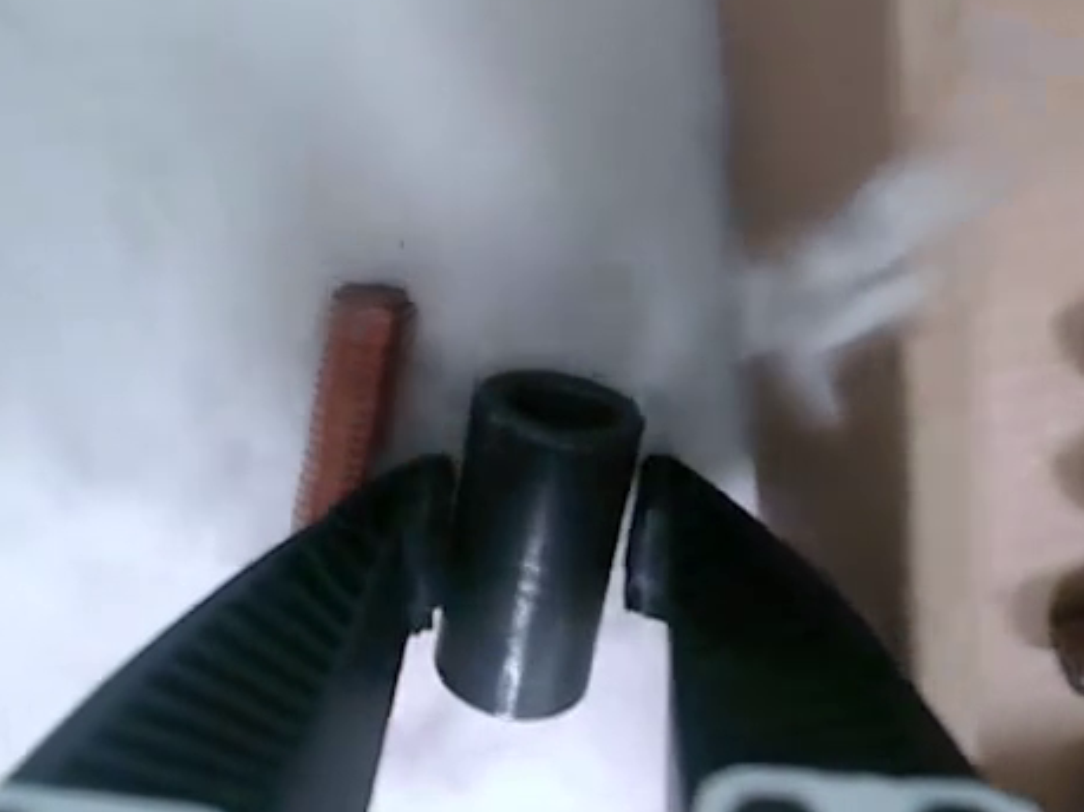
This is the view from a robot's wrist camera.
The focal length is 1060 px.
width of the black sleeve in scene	2 cm
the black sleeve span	4 cm
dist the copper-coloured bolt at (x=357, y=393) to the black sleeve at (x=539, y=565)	3 cm
